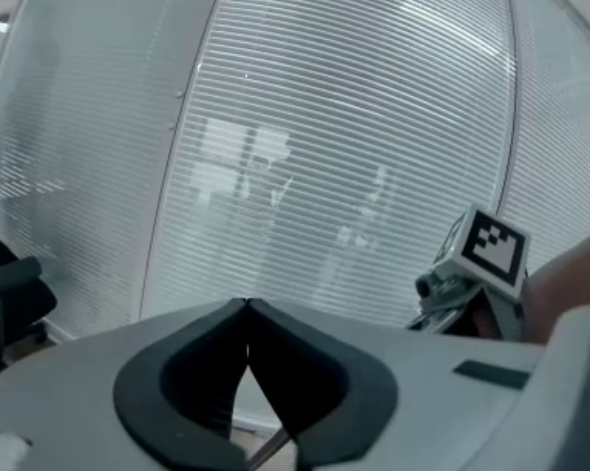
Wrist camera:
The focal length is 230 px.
[request] In this picture, how far from the camera is point (258, 70)? Round it. Say it as you would aloud.
[reply] Fifty-six centimetres.
[request] how far away is point (56, 230) from point (44, 139)
Round it. Say it as you would aloud.
[reply] Thirty-seven centimetres.
[request] Give me the depth of point (413, 218). Round it. Say it as you would aloud.
[reply] Seventy-two centimetres.
[request] Less than 10 centimetres from the camera: is that where point (428, 281) is?
[reply] No.
[request] What depth would a depth sensor at the camera report for point (84, 312)? Round it. Say it as you would aloud.
[reply] Seventy-three centimetres.
[request] So how far away from us is point (315, 36) in this picture? Round it. Say it as you would aloud.
[reply] Fifty-four centimetres.
[request] Give me the range from the camera to point (44, 139). Round it. Say it as you would aloud.
[reply] Fifty-two centimetres.
